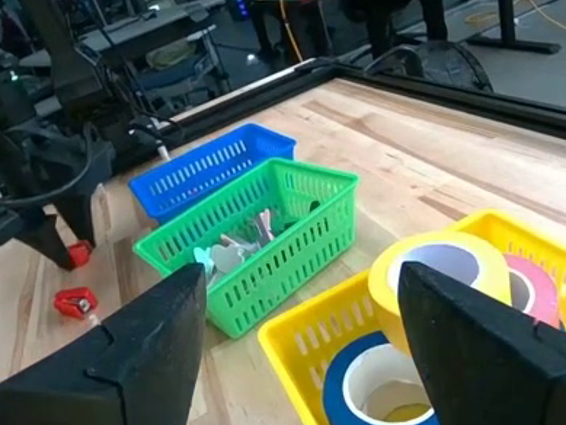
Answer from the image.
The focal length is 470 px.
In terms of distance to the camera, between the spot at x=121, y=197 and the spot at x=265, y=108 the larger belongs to the spot at x=265, y=108.
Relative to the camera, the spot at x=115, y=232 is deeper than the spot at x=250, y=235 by 13cm.
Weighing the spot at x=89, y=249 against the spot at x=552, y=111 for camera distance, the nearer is the spot at x=552, y=111.
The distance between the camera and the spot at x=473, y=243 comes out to 22cm.
